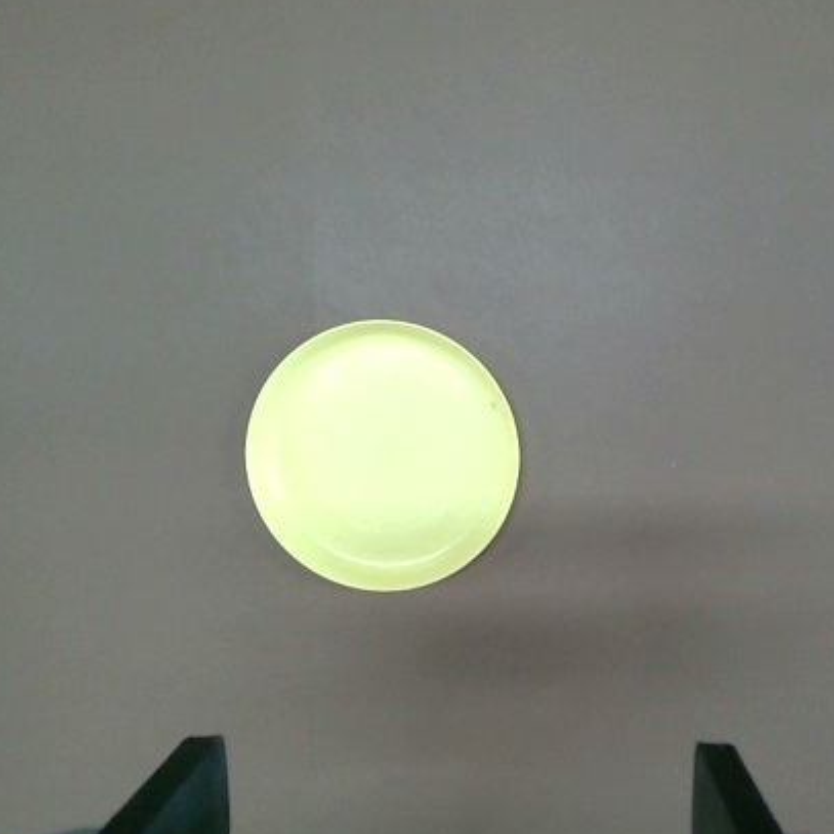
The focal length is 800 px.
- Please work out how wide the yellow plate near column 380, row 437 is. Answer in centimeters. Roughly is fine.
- ~19 centimeters
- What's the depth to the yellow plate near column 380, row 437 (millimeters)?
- ~551 millimeters
